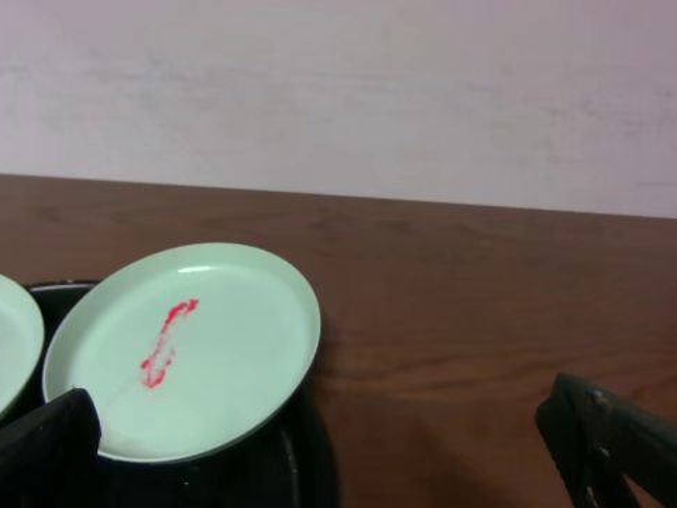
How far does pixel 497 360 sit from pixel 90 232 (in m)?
0.421

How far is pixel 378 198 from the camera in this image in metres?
0.620

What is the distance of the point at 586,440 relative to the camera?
3.37 inches

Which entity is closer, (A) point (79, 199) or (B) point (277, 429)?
(B) point (277, 429)

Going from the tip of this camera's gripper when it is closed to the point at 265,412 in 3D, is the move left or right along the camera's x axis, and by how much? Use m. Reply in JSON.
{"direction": "left", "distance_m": 0.036}

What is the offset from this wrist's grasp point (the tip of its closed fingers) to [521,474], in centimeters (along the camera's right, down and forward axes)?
(11.5, 9.7, 18.4)

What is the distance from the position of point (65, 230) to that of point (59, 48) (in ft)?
0.726

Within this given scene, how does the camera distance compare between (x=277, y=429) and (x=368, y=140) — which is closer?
(x=277, y=429)

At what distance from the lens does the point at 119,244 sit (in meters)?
0.460

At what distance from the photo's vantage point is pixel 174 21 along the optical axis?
50.2cm

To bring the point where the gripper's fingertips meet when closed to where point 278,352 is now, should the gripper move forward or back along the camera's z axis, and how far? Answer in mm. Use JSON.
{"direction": "forward", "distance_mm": 208}

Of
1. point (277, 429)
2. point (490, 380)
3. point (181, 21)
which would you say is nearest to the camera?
point (277, 429)

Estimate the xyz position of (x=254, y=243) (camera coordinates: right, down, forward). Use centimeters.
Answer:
(-9.1, -1.1, 48.7)

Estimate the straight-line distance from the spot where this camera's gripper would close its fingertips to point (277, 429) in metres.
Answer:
0.200

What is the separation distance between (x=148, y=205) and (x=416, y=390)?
1.278 feet

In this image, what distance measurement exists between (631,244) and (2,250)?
69.5cm

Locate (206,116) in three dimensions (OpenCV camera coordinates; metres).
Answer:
(-0.164, -0.170, 0.556)

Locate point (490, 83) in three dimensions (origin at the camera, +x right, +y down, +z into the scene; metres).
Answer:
(0.178, -0.201, 0.552)

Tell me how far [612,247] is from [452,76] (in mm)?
274

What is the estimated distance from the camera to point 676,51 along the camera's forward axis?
541mm

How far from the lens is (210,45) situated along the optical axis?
516 mm

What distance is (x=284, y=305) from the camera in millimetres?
333

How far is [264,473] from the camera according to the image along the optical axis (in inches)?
10.09

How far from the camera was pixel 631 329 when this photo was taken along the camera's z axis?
416mm

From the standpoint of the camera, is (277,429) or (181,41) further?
(181,41)

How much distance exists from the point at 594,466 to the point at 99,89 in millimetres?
612

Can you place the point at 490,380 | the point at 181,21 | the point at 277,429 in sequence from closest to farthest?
the point at 277,429, the point at 490,380, the point at 181,21
